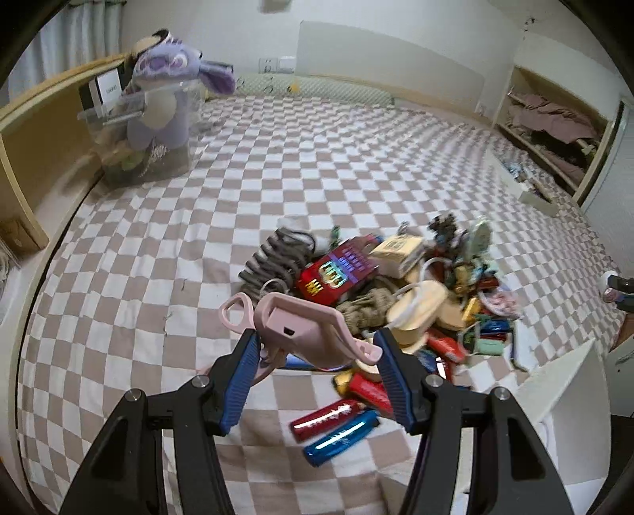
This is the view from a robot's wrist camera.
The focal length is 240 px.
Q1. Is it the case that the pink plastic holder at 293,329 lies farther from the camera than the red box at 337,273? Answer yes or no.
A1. No.

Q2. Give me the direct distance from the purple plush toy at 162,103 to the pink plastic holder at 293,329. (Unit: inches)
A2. roughly 17.8 inches

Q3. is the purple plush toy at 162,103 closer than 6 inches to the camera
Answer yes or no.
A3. No.

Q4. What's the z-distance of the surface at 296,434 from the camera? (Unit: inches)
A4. Somewhere near 7.3 inches.

